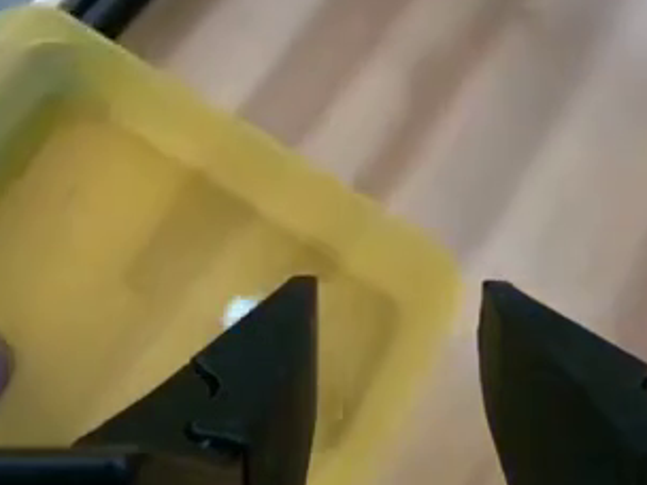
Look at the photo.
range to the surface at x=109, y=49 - 237 millimeters
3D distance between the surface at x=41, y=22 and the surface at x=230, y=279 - 119 millimeters
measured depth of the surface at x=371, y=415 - 269 millimeters
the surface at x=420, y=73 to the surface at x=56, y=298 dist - 181 millimeters
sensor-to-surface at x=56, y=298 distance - 279 millimeters
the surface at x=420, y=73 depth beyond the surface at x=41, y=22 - 59 millimeters
